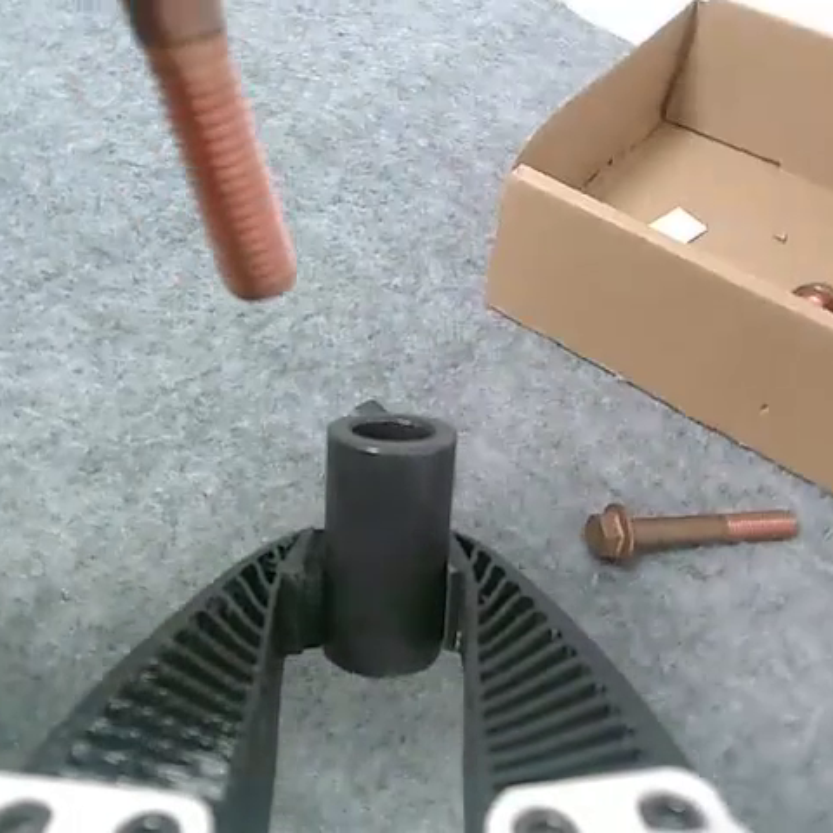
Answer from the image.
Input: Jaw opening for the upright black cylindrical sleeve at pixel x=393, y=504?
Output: approx. 1.9 centimetres
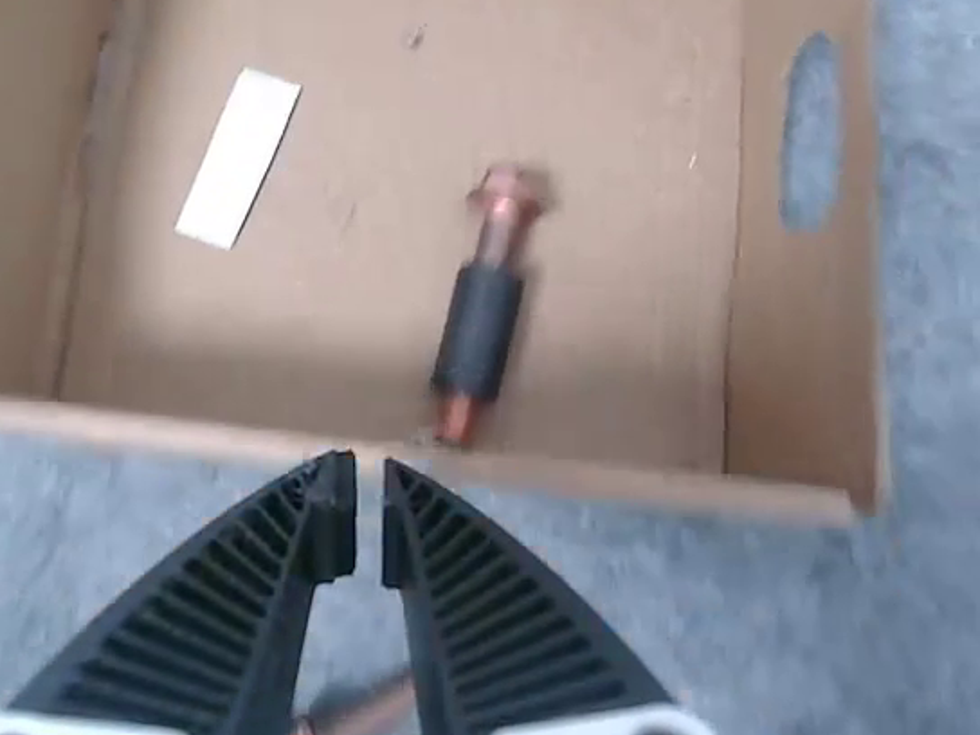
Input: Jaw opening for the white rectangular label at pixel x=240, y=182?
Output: approx. 1.8 centimetres
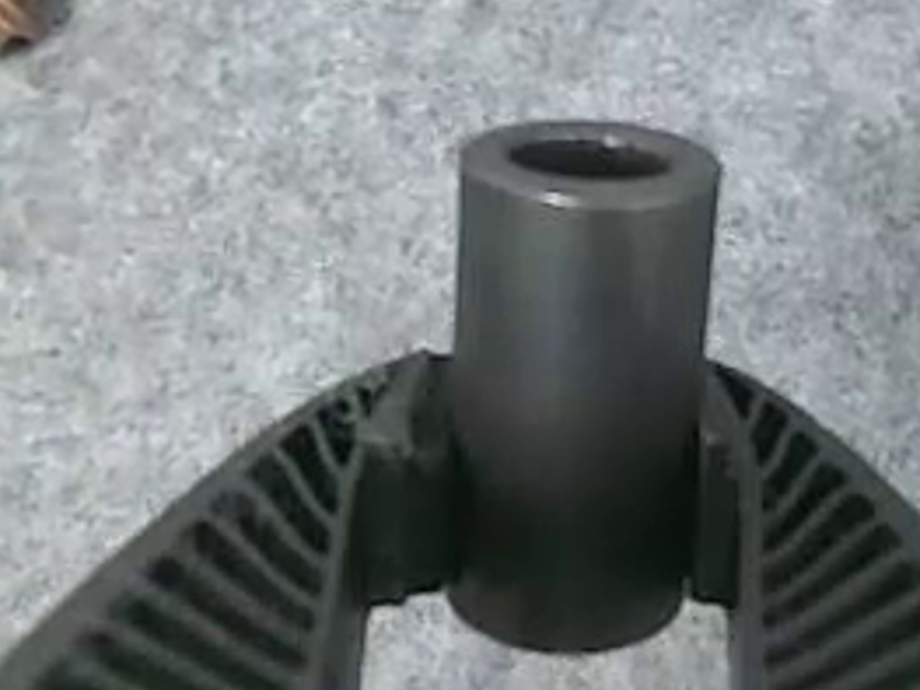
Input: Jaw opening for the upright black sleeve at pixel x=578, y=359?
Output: approx. 2.0 centimetres
